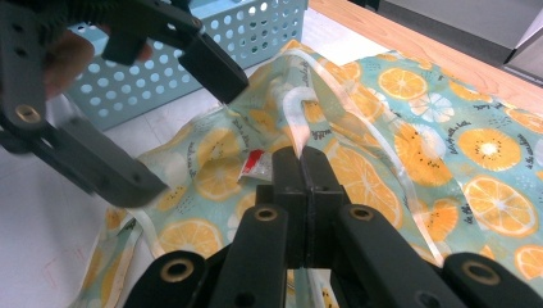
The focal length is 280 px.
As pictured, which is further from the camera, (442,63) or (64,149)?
(442,63)

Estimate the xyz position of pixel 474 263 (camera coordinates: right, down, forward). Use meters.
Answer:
(0.042, 0.023, 0.057)

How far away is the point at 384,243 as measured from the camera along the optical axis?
6.0 centimetres

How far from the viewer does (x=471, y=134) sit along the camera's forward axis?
26.2 cm

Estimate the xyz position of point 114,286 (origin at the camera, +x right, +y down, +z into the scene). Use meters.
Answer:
(-0.111, 0.094, 0.195)

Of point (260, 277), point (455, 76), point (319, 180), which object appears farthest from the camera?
point (455, 76)

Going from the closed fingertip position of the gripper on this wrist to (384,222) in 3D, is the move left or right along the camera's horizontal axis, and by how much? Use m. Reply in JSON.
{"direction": "right", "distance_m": 0.019}

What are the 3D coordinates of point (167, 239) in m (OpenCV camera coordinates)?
(-0.080, 0.066, 0.213)

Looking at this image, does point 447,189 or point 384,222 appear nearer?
point 384,222

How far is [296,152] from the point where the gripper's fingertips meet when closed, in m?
0.007

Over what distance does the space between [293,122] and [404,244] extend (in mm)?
85

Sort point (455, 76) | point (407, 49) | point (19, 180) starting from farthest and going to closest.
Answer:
point (407, 49) > point (455, 76) > point (19, 180)

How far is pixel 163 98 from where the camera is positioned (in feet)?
1.002

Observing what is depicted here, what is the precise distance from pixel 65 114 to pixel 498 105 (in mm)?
357

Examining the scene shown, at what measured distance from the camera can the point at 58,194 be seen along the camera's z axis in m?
0.246

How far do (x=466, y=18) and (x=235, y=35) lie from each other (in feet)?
5.148

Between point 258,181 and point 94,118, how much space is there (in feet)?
0.584

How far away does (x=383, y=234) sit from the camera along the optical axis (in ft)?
0.209

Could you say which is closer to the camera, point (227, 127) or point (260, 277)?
point (260, 277)

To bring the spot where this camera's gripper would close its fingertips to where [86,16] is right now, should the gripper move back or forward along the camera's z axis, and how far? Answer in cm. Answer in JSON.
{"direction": "forward", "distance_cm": 2.2}

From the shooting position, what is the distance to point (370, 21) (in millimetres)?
446

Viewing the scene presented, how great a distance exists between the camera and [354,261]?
6.1 cm

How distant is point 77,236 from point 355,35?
0.392 metres

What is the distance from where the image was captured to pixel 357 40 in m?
0.377

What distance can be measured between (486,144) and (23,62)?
0.325 m

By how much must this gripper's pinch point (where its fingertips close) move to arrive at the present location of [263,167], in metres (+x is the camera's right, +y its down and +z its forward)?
(-0.015, 0.005, 0.123)

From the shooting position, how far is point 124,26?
0.471 ft
